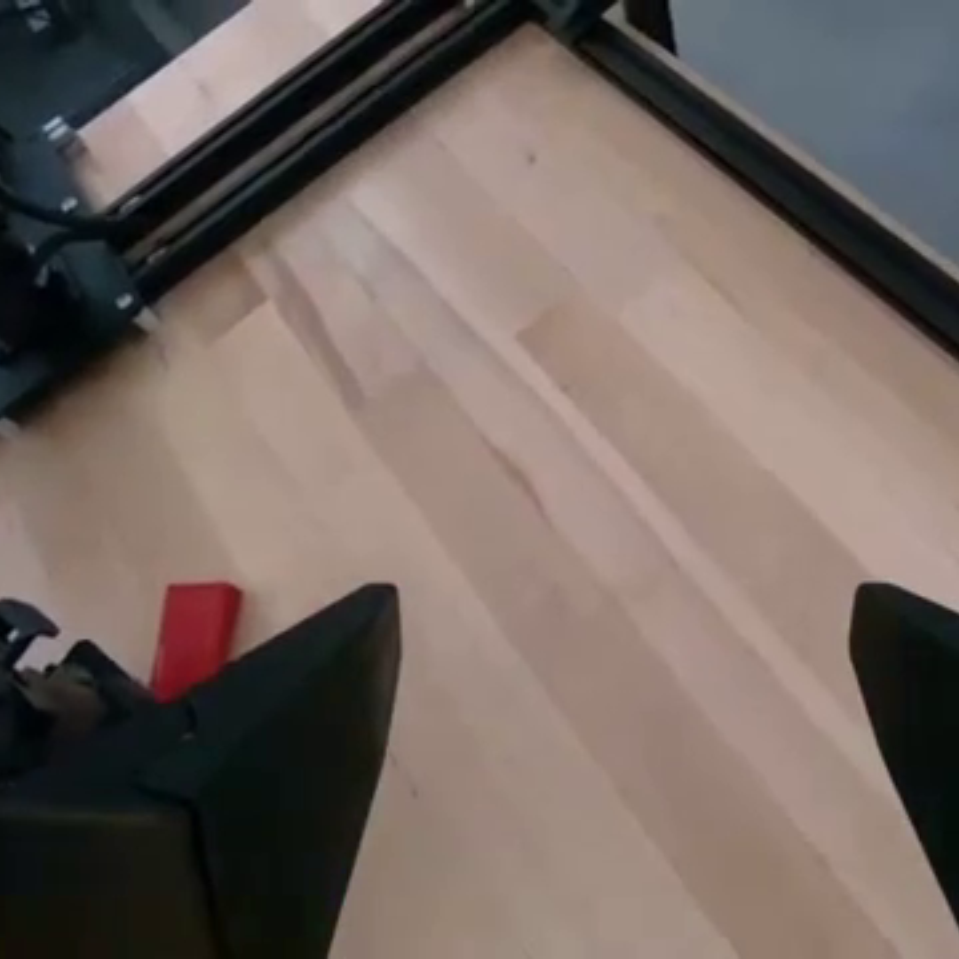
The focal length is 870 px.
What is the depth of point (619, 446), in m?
0.423
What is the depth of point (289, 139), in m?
0.545
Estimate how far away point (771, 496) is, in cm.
39.5
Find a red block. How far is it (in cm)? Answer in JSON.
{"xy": [201, 603], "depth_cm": 42.5}
